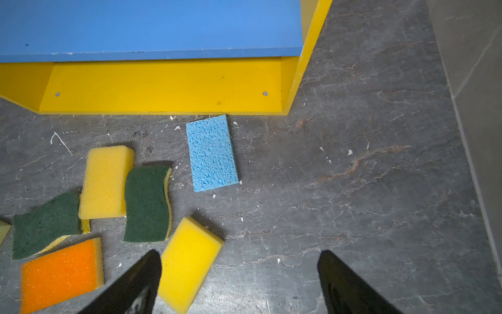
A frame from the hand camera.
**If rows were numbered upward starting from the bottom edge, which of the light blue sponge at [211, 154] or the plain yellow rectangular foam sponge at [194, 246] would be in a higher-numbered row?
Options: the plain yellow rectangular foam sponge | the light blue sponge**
the light blue sponge

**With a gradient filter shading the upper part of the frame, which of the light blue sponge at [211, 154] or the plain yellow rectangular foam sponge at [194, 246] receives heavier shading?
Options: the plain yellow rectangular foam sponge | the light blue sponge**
the light blue sponge

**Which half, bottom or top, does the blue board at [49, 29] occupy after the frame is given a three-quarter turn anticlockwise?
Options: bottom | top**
top

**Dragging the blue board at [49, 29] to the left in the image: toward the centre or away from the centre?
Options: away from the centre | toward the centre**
away from the centre

